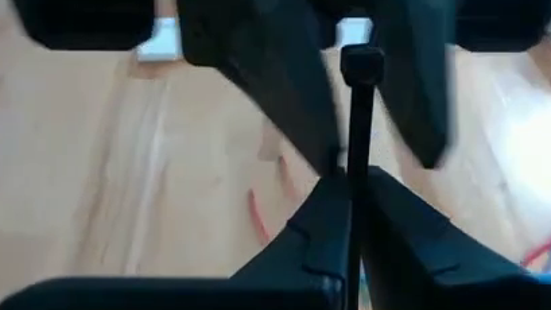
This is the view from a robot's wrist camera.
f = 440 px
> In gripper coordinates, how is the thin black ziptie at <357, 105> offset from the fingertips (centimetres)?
In the end effector's own frame, reaching the thin black ziptie at <357, 105> takes a move of 0.3 cm left, 2.3 cm up and 0.2 cm back.
